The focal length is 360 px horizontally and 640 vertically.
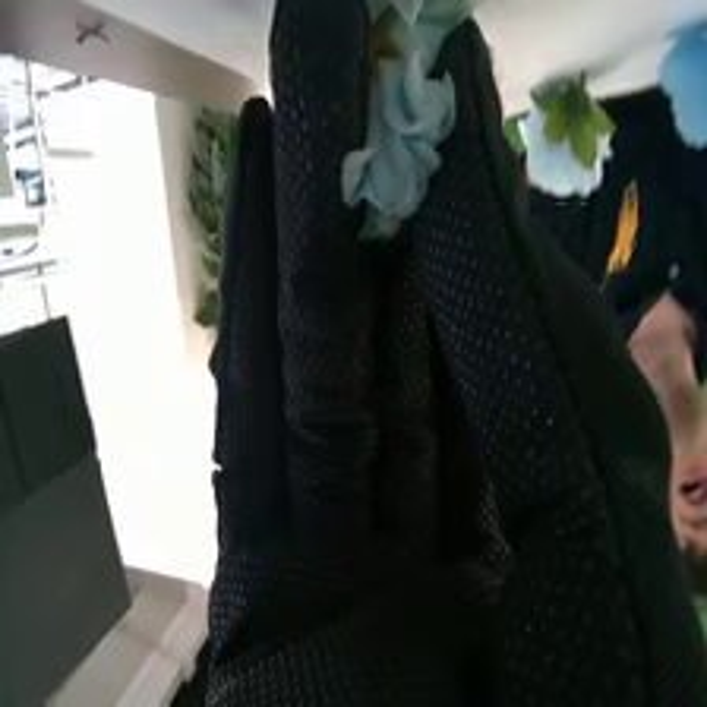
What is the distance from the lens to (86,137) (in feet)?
7.693

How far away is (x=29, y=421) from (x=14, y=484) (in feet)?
0.189

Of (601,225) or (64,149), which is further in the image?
(64,149)

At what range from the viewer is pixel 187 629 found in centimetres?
298.2

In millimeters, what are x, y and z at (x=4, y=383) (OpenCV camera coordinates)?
(-556, 29, 559)

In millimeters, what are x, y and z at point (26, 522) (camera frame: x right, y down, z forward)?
(-536, 156, 574)

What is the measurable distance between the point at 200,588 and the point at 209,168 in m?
2.086

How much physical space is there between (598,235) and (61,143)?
3049 millimetres

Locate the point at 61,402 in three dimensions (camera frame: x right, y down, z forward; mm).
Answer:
(-518, 51, 620)

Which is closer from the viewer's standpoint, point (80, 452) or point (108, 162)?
point (80, 452)

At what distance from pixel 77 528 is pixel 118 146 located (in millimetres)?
2227

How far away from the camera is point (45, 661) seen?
0.597 metres

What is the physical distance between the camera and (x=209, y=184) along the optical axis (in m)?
2.940

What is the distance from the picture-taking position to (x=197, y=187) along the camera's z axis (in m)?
2.949

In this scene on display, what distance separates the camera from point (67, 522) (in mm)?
626

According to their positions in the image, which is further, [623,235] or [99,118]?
[99,118]

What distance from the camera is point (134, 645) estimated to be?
2.873 meters

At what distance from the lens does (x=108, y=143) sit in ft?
7.698

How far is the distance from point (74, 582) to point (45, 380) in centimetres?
21.0

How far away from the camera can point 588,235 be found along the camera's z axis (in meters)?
0.595

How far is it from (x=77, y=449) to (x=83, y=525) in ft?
0.265
